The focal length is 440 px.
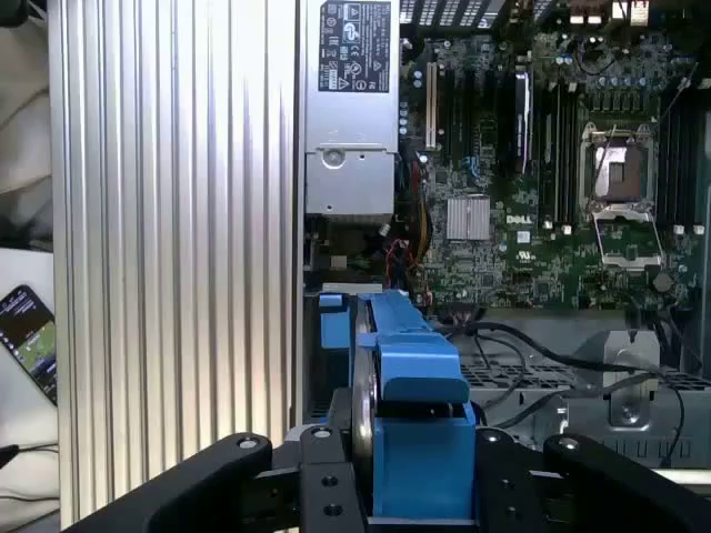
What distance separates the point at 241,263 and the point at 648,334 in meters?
0.397

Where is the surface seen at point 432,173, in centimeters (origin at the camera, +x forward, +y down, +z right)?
(45.6, -10.2, 8.1)

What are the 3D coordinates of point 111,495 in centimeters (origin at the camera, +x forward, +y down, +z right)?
(48.2, 24.8, -26.9)

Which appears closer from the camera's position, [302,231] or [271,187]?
[302,231]

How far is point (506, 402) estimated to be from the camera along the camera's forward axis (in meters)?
0.387

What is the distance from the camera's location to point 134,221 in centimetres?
47.8

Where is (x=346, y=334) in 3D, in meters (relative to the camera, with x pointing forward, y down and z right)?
(0.327, 0.046, -0.006)

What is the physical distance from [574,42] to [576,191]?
152 millimetres

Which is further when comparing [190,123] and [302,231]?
[190,123]

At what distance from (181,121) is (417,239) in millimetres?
289

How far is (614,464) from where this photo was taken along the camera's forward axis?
3.64 inches

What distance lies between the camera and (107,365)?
19.12 inches

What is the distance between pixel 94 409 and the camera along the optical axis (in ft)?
1.584

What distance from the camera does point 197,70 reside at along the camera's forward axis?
1.559ft

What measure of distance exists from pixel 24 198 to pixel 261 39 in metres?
0.394

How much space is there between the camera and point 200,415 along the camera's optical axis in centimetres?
48.2

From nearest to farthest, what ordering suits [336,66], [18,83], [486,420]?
[336,66]
[486,420]
[18,83]

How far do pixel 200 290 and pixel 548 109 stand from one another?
0.411 m

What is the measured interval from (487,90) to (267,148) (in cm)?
23.8

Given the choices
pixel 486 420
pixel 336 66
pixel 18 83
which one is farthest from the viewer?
pixel 18 83

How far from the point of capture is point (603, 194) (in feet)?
1.492

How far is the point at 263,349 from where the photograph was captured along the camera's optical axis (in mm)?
482

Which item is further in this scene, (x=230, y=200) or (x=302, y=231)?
(x=230, y=200)
